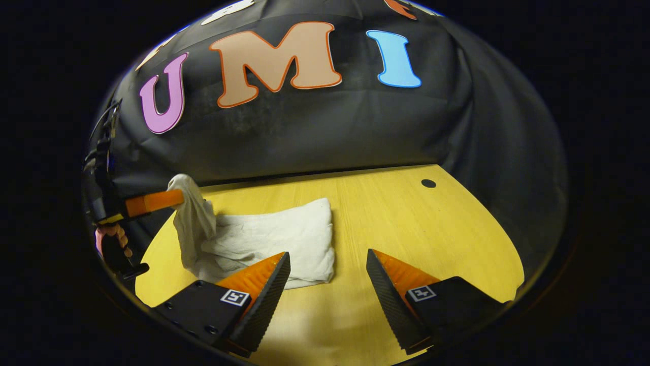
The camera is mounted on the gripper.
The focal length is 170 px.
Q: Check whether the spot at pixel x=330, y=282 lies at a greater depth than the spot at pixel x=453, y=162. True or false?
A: False
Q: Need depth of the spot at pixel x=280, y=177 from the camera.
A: It's roughly 25.4 inches from the lens.
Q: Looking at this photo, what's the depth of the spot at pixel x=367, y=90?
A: Around 15.7 inches.
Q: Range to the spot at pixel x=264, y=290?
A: Around 3.2 inches.
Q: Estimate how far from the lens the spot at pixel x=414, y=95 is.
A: It's about 15.8 inches away.
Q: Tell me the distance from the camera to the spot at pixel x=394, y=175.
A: Looks like 22.3 inches.
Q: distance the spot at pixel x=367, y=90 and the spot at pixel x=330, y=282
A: About 22.1 inches.
